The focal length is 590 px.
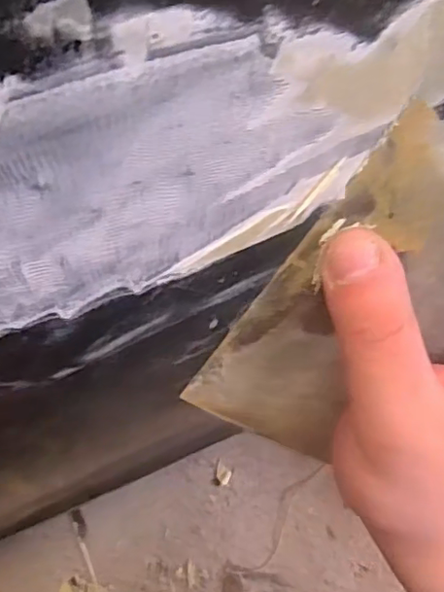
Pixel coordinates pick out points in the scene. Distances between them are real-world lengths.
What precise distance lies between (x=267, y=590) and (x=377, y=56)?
73.4cm

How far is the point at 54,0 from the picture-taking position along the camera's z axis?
0.089 meters

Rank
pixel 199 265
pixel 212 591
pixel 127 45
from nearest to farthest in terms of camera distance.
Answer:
pixel 127 45 < pixel 199 265 < pixel 212 591

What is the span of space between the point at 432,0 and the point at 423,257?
0.226 feet

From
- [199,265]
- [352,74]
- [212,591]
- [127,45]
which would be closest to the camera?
[127,45]

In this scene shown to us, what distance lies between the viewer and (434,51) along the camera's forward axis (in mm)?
133

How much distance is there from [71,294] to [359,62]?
0.272ft

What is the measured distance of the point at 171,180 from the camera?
0.129 meters

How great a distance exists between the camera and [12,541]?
73.5 cm

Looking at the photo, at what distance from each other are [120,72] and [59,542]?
0.767 m

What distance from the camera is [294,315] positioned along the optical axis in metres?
0.193

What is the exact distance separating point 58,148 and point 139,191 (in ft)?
0.073

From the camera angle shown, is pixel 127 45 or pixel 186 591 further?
pixel 186 591

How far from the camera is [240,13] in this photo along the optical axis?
104 millimetres

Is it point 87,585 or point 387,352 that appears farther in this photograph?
point 87,585

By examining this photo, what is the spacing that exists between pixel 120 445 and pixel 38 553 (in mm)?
435

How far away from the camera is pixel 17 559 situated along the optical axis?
2.401 feet

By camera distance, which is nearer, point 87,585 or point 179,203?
point 179,203

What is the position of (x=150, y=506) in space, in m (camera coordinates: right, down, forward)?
(-0.097, 0.283, 0.766)

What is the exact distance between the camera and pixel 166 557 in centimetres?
74.1

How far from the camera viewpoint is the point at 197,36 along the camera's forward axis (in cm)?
10.5

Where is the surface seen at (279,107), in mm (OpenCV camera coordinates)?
(12, -39, 126)

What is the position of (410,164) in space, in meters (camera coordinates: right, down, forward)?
(0.047, -0.033, 0.153)
